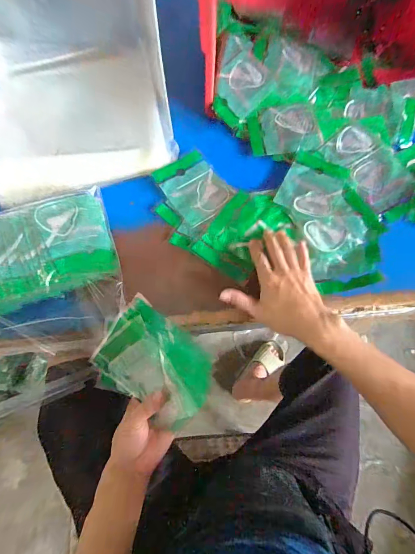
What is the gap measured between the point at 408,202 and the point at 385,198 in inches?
1.56

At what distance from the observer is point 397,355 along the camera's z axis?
108.7 cm

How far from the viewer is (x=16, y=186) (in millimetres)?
529

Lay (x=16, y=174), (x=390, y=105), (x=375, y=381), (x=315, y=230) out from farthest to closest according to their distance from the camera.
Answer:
(x=390, y=105) → (x=16, y=174) → (x=315, y=230) → (x=375, y=381)

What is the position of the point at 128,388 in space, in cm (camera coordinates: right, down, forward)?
(-11.2, 15.7, 42.0)

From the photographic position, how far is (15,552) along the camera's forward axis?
0.89 m

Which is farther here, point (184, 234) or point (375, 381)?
point (184, 234)

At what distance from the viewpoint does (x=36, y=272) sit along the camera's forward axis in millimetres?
409

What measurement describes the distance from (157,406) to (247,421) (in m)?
0.75

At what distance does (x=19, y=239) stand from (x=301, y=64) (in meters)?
0.61

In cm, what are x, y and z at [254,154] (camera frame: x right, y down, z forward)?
(9.0, -23.3, 56.5)

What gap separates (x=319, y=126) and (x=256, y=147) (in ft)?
0.44

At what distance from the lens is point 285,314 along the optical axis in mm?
396

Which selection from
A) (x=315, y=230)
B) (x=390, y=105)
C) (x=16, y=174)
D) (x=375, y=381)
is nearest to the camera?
(x=375, y=381)

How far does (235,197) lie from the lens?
20.25 inches

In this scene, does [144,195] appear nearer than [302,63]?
Yes

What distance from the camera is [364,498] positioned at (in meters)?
0.92

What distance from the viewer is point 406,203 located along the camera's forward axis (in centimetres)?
52.1

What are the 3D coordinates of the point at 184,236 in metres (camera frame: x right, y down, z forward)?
(-0.037, -0.068, 0.493)

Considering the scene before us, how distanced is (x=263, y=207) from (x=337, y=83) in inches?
13.26

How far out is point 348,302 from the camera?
461mm

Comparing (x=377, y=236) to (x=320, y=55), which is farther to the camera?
(x=320, y=55)

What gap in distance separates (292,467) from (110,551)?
32.2cm
